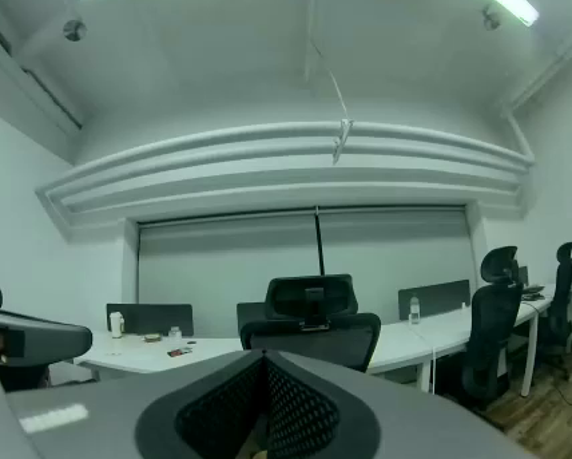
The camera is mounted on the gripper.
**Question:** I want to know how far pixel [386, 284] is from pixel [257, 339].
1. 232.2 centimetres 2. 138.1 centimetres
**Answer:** 2

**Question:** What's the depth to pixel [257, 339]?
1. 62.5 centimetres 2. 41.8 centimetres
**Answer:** 1

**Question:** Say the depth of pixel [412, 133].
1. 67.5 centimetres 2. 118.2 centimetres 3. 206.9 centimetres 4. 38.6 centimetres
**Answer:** 2

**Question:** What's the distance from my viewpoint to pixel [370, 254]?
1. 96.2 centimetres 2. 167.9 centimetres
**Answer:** 2

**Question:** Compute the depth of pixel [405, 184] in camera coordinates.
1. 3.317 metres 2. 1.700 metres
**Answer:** 2

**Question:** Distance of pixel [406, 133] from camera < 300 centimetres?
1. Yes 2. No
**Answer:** 1

